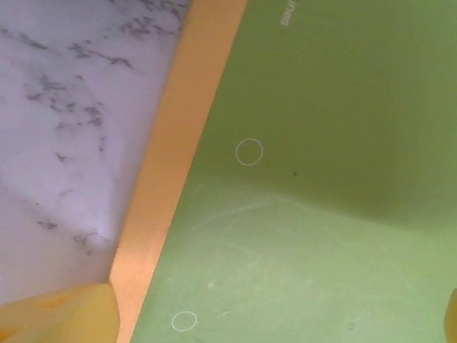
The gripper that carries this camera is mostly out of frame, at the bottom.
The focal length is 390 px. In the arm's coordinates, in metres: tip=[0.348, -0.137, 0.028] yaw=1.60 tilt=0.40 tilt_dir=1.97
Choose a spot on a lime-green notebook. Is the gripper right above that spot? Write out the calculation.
Lime-green notebook: at (360, 96)
Spot straight below the gripper: (264, 299)
Gap right in the image: about 0.024 m
Gap up in the image: about 0.052 m
Image right, in the arm's axes = (cos(yaw), sin(yaw)) = (cos(1.60), sin(1.60)) = (-0.029, 1.000)
Image up, in the arm's axes = (-sin(yaw), cos(yaw)) = (-1.000, -0.029)
Move = gap right * image right + gap up * image up = 0.024 * (-0.029, 1.000) + 0.052 * (-1.000, -0.029) = (-0.053, 0.022) m
Target = tip + move = (0.348, -0.137) + (-0.053, 0.022) = (0.295, -0.115) m
Distance to move = sqrt((-0.053)^2 + 0.022^2) = 0.057 m
Lined up (within 0.02 m)? 0.057 >= 0.02, so no
